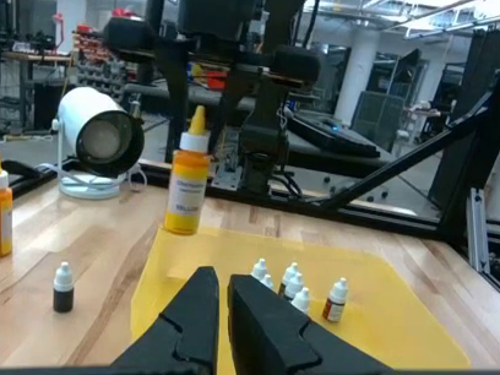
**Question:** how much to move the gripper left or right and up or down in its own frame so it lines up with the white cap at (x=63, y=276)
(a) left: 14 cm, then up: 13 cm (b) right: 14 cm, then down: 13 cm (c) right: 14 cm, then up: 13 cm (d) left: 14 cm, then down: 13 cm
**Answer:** (d) left: 14 cm, then down: 13 cm

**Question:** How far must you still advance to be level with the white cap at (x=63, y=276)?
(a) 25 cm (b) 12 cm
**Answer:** (a) 25 cm

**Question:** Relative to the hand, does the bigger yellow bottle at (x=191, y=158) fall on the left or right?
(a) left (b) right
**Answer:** (a) left

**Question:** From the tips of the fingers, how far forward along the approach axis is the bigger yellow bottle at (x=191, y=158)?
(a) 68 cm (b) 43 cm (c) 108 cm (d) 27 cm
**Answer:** (d) 27 cm

